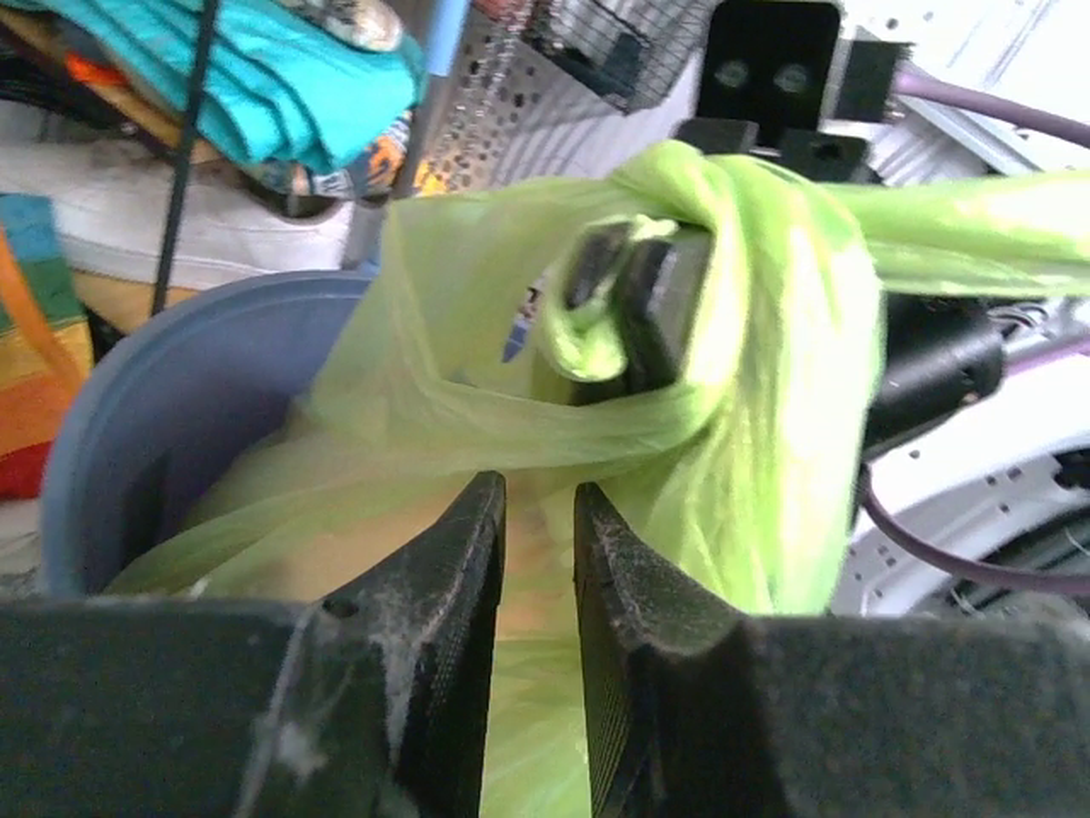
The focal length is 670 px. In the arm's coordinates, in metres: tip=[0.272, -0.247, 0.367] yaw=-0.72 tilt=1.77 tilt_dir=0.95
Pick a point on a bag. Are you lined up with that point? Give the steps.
Bag: at (767, 392)
Where the gripper would land if it went straight down: (536, 489)
Gap right in the picture: about 0.018 m
Gap up in the picture: about -0.013 m (as if seen from straight overhead; perspective puts the point's pixel above the landing spot)
Picture right, in the arm's axes = (cos(yaw), sin(yaw)) = (cos(-0.72), sin(-0.72)) = (0.752, -0.659)
Picture up, in the arm's axes = (-sin(yaw), cos(yaw)) = (0.659, 0.752)
Move = gap right * picture right + gap up * picture up = 0.018 * (0.752, -0.659) + (-0.013) * (0.659, 0.752) = (0.005, -0.022) m
Goal = tip + move = (0.272, -0.247) + (0.005, -0.022) = (0.277, -0.269) m
Length of the move = sqrt(0.005^2 + (-0.022)^2) = 0.023 m
Lined up (within 0.02 m)? 0.023 >= 0.02, so no
